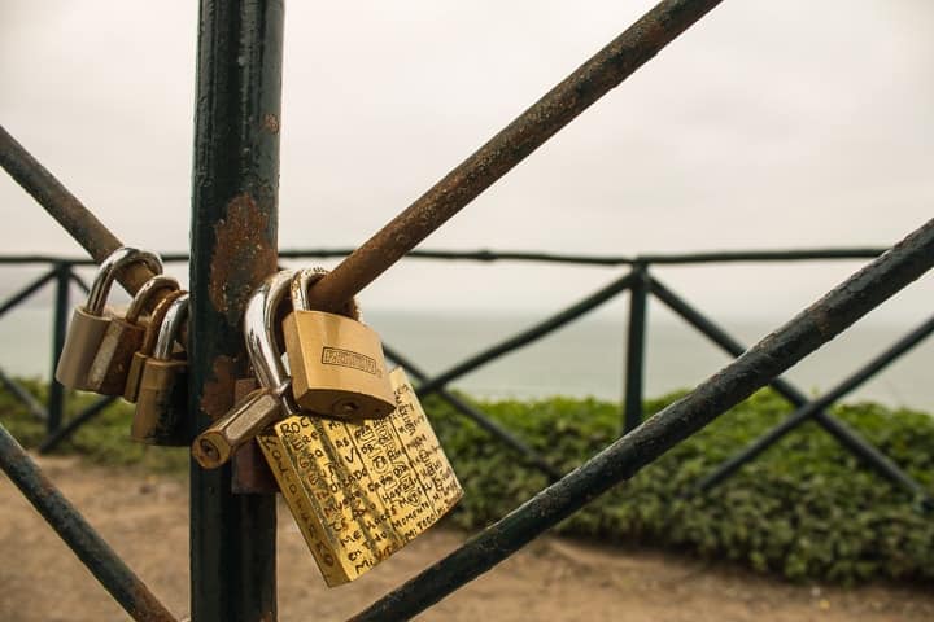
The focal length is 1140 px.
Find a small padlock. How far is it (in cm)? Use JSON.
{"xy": [265, 373], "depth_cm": 38.5}
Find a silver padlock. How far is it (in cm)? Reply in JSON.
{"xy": [95, 318], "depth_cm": 43.2}
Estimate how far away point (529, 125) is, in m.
0.385
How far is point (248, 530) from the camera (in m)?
0.418
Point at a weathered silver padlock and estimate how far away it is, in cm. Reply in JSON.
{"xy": [164, 385], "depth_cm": 42.0}
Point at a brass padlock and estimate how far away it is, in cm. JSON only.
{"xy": [348, 463], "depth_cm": 39.9}
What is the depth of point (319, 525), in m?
0.389
